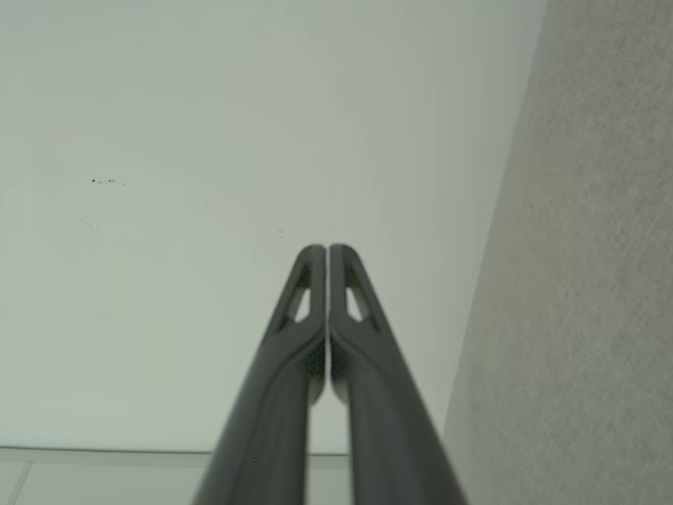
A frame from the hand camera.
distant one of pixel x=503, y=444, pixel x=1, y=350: pixel x=1, y=350
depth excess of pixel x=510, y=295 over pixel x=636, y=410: 6.4 inches
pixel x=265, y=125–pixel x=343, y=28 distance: 6.2 inches
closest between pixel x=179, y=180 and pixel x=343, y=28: pixel x=343, y=28
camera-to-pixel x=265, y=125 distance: 24.4 inches
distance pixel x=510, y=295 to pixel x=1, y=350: 37.1 inches
